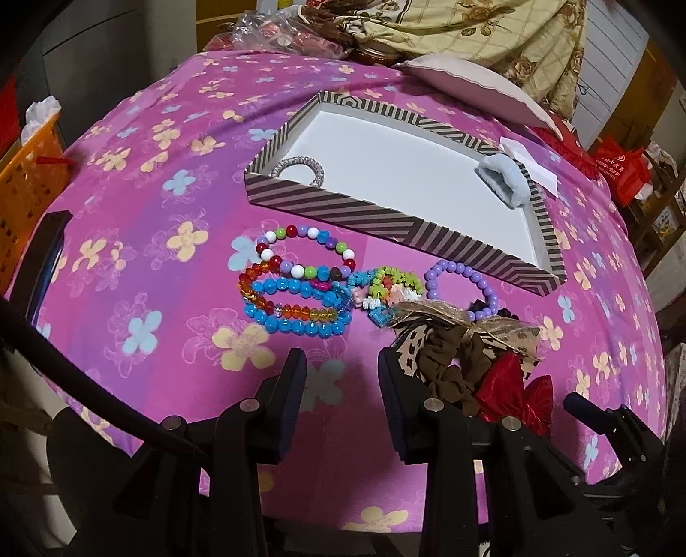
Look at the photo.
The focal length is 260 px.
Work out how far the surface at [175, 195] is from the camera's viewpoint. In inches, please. 8.7 inches
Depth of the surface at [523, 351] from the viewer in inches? 6.2 inches
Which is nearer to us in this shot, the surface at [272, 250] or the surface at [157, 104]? The surface at [272, 250]
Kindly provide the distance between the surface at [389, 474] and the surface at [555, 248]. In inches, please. 11.3 inches
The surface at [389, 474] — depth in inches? 5.5 inches
